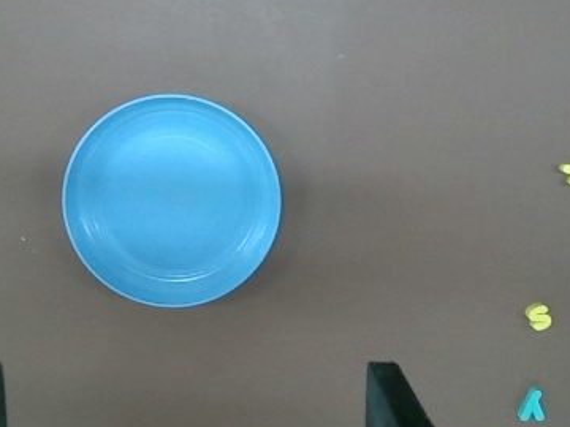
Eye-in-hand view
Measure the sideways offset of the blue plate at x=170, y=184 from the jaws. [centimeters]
4.3 centimeters left or so.
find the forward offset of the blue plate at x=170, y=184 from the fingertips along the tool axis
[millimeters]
410 millimeters more.
